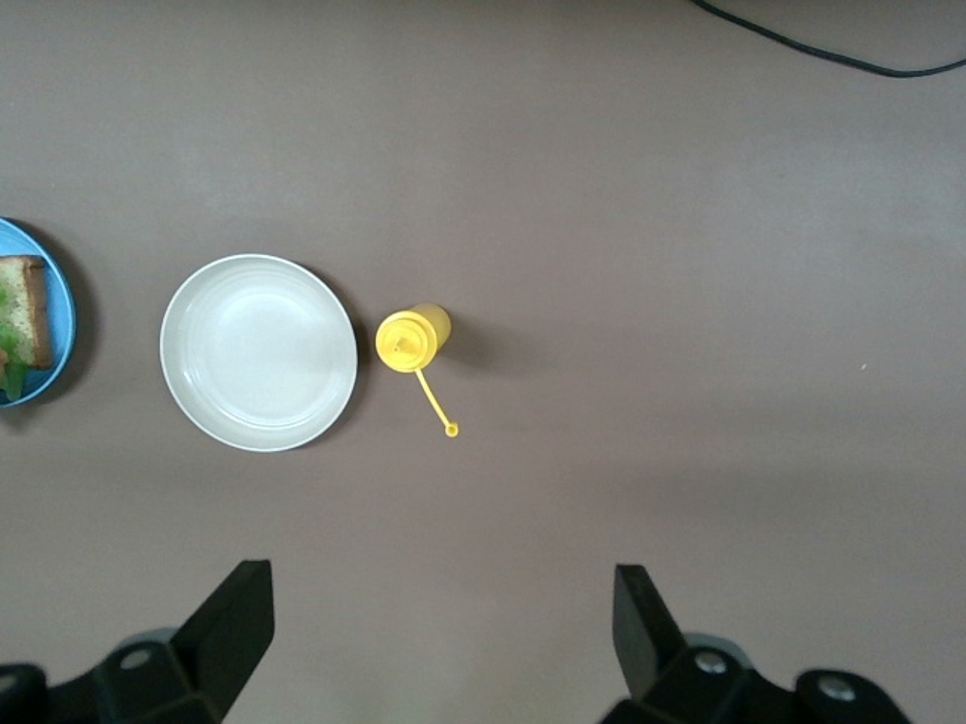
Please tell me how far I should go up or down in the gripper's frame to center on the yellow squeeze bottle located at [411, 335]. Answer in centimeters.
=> up 4.9cm
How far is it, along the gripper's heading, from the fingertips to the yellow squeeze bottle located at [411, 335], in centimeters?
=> approximately 28.2cm
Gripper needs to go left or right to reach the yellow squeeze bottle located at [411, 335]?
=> left
